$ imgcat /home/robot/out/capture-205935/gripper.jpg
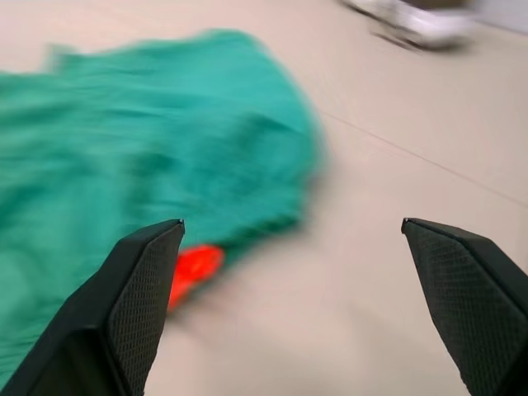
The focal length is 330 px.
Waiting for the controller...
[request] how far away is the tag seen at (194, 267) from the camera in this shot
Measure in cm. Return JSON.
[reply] {"answer_cm": 18.5}
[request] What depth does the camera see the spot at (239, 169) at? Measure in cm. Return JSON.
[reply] {"answer_cm": 23.8}
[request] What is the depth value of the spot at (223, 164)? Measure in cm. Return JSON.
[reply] {"answer_cm": 23.8}
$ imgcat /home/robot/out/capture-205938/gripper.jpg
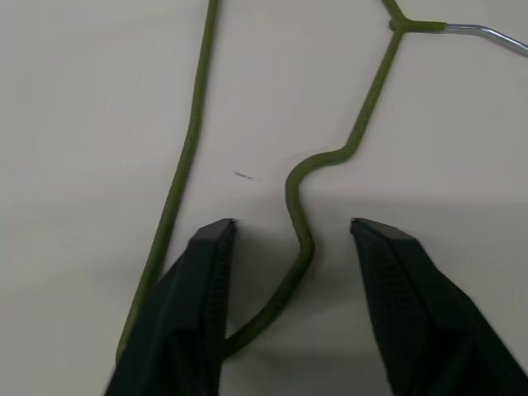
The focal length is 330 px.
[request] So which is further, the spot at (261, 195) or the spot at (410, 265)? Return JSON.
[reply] {"answer": "spot at (261, 195)"}
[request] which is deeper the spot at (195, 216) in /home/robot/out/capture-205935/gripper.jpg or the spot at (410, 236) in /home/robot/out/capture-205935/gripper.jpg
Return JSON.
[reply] {"answer": "spot at (195, 216) in /home/robot/out/capture-205935/gripper.jpg"}
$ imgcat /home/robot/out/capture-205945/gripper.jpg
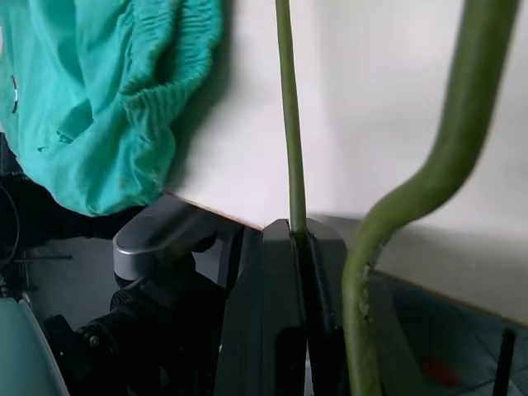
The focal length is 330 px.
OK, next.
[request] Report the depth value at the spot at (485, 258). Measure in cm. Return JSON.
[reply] {"answer_cm": 8.6}
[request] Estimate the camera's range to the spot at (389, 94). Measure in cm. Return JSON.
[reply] {"answer_cm": 9.7}
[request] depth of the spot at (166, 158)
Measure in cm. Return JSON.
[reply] {"answer_cm": 15.0}
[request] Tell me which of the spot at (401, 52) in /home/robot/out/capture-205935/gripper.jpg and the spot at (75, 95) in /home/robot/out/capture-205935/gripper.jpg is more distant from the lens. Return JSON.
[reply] {"answer": "spot at (401, 52) in /home/robot/out/capture-205935/gripper.jpg"}
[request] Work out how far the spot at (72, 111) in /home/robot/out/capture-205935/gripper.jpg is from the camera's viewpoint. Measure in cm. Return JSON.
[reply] {"answer_cm": 29.3}
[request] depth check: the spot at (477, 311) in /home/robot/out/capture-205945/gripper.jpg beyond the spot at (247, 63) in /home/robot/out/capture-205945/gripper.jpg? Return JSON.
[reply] {"answer": false}
